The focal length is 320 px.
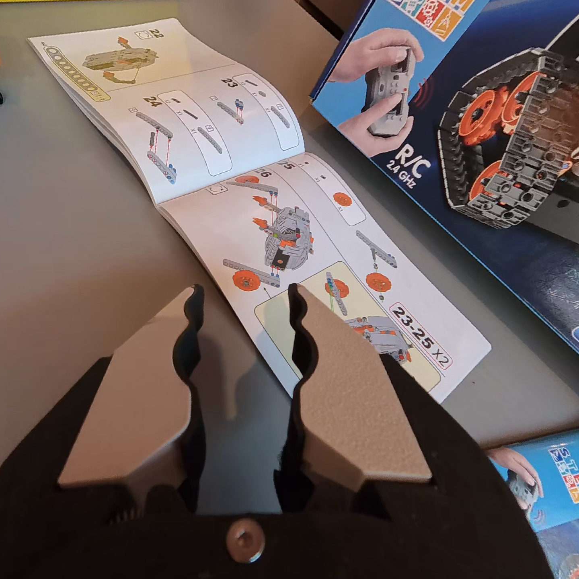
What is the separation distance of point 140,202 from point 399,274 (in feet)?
0.554

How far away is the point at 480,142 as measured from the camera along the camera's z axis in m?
0.205

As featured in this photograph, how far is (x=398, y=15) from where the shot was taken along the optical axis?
214 mm

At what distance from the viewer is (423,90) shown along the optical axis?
21.4cm

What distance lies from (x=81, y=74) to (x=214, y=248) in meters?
0.169

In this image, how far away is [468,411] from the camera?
0.186 meters

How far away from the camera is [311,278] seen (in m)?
0.196

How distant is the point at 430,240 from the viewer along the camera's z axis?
0.249m

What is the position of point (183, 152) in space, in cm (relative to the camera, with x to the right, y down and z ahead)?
(-6.6, -8.3, 19.9)

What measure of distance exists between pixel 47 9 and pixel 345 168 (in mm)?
272

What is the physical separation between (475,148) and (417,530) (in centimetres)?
21.0

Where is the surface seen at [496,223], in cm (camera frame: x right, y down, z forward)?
(11.7, -3.7, 20.8)

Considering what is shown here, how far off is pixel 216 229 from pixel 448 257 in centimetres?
16.4

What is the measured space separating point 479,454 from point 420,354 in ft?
0.428

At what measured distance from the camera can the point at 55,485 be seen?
53 millimetres

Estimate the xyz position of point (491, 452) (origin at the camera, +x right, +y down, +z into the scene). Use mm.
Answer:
(101, 84, 174)

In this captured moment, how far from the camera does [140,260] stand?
0.562 ft

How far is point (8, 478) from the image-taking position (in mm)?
53
